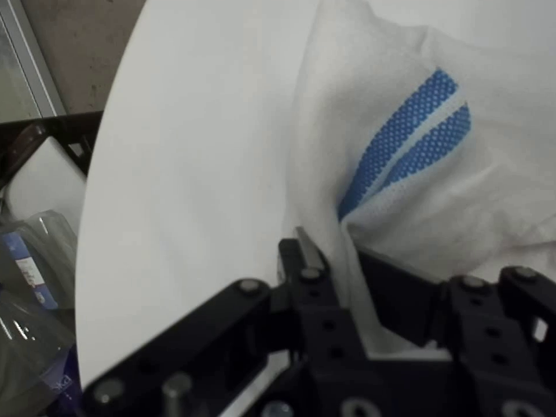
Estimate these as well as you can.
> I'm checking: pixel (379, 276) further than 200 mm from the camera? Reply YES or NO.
NO.
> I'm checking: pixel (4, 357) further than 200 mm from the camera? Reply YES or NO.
YES.
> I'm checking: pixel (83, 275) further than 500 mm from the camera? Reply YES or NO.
NO.
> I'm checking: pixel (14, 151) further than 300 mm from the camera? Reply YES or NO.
YES.
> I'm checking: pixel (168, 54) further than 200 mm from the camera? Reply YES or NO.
YES.
